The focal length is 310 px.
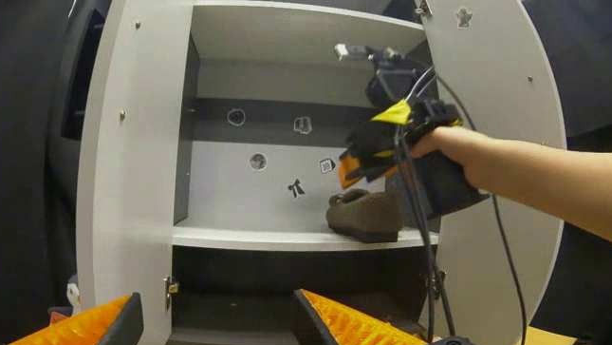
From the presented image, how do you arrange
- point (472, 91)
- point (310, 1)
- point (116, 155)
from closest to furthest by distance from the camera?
point (116, 155)
point (472, 91)
point (310, 1)

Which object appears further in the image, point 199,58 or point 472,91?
point 199,58

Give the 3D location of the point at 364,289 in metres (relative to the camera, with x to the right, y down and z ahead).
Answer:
(0.160, 0.320, 0.692)

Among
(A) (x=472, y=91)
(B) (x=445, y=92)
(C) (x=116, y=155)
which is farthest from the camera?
(B) (x=445, y=92)

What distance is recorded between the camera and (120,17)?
6.59 inches

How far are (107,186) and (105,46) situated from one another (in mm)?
118

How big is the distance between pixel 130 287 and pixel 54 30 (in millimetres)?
1050

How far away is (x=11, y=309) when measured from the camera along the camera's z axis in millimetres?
459

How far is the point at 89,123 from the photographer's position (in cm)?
15.9

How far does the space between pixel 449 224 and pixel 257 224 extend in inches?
17.07

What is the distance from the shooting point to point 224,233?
1.525 ft

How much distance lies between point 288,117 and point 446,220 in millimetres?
443

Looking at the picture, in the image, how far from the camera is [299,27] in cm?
54.2

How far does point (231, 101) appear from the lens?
0.691 metres

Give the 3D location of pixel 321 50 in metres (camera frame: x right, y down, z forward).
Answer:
(0.048, -0.312, 0.647)

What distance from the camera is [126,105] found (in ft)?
0.670

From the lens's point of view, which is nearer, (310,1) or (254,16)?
(254,16)

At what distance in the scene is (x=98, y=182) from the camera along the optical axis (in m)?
0.164

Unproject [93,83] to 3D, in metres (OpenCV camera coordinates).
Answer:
(-0.141, -0.071, 0.161)

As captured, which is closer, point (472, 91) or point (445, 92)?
point (472, 91)

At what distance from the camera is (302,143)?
72.5 centimetres

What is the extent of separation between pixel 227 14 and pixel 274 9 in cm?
9.2

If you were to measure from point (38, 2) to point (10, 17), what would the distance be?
0.528ft
